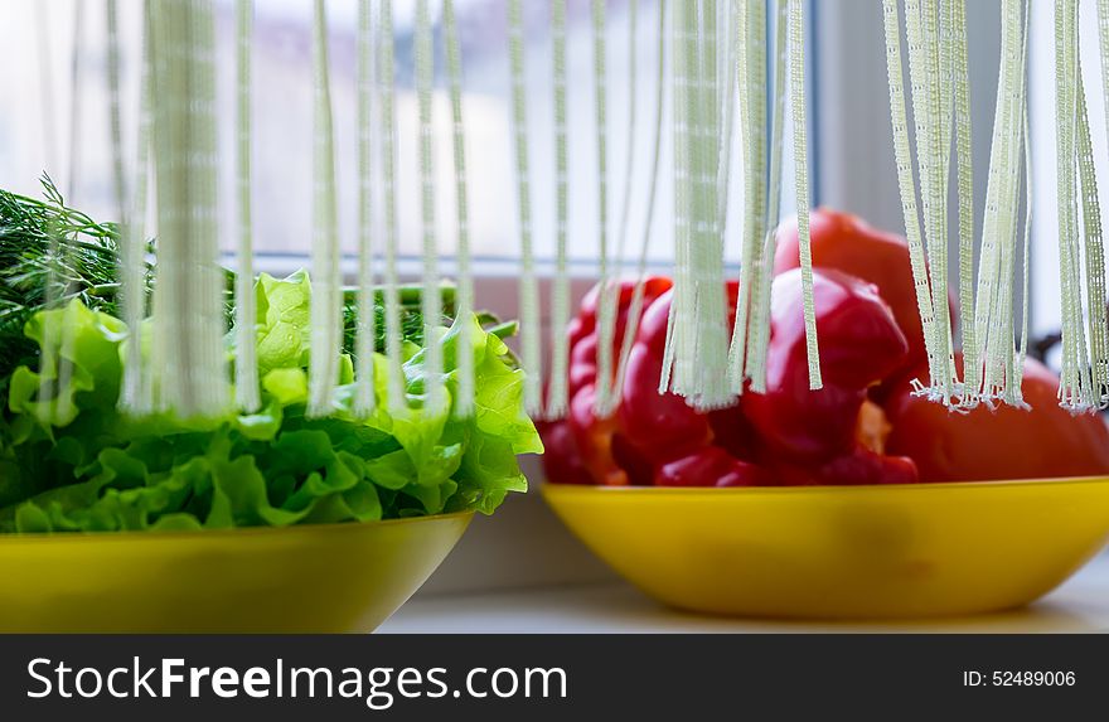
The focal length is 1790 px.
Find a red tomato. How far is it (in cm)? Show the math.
Location: (861, 262)
Edge pixels: (793, 219), (953, 316)
Size in pixels = sqrt((953 - 793)**2 + (316 - 219)**2) = 187 px
Physical size ~ 7.5 cm
Distance = focal length * physical size / size in pixels = 1790 * 7.5 / 187 = 71.8 cm
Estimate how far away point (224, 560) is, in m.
0.512
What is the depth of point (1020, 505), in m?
0.639
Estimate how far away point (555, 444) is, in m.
0.724
